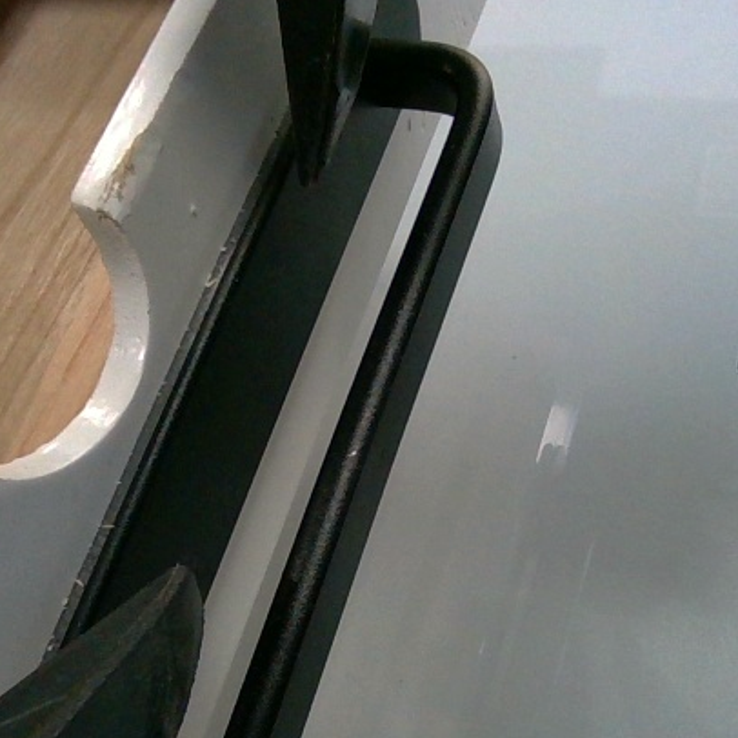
If you edit the photo so the half-round notch at <84, 351> and the long black bar handle at <378, 398> trade places, would the long black bar handle at <378, 398> then be on the left or right of the half-round notch at <84, 351>?
Answer:
left
Which one, the long black bar handle at <378, 398> or the half-round notch at <84, 351>, is not the leftmost of the two?
Answer:
the long black bar handle
If the half-round notch at <84, 351> were moved to exactly where the long black bar handle at <378, 398> is, would it look bigger in the photo?
Answer:
yes
Towing the half-round notch at <84, 351> and the long black bar handle at <378, 398> away from the lens together, is the half-round notch at <84, 351> the trailing one?
Answer:
no
